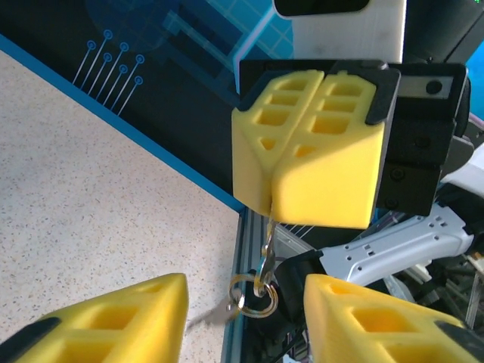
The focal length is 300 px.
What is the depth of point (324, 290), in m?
0.077
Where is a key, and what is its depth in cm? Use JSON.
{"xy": [228, 309], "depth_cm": 44.1}
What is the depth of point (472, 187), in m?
0.305
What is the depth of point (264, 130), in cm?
9.4
